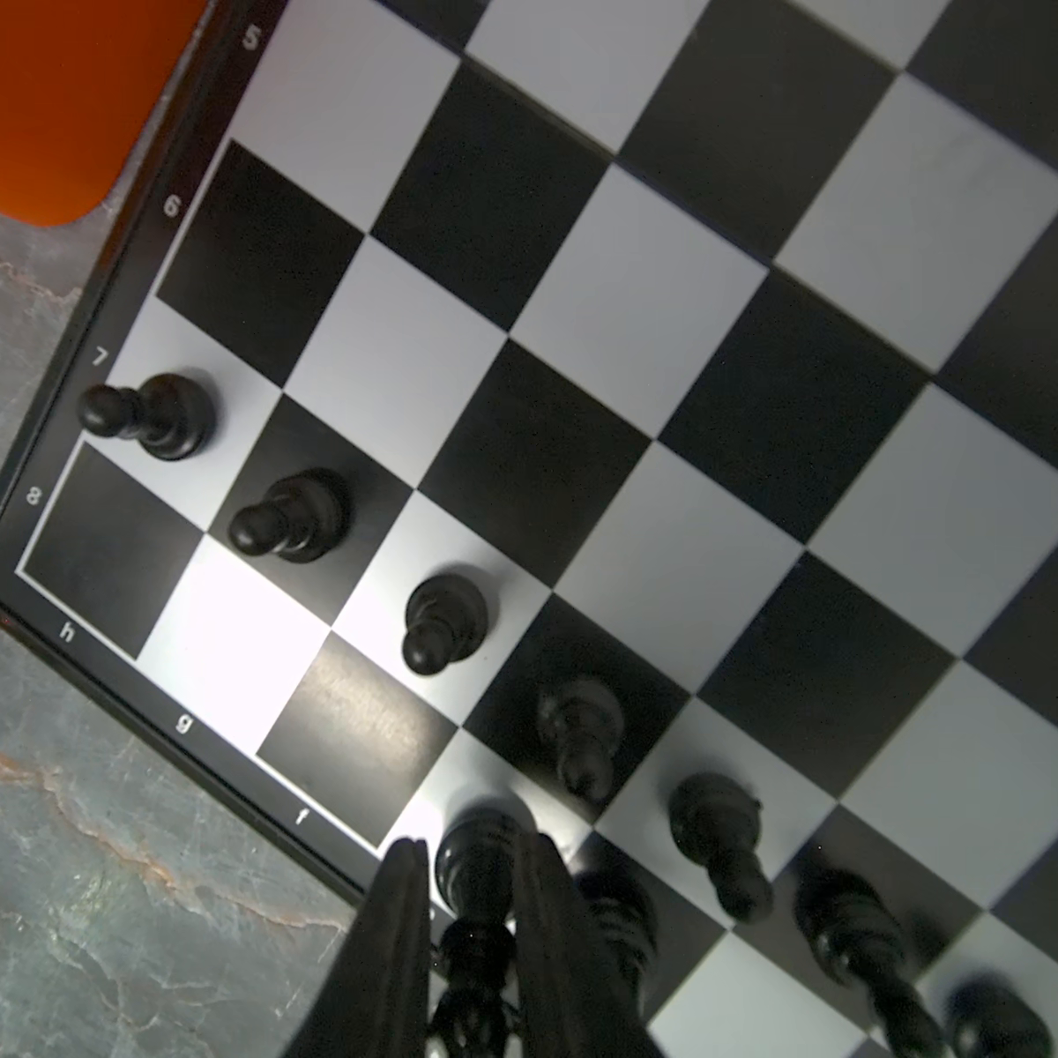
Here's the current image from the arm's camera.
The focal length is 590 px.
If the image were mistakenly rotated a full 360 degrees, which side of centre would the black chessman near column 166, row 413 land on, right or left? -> left
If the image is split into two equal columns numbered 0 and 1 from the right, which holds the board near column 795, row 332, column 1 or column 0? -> column 0
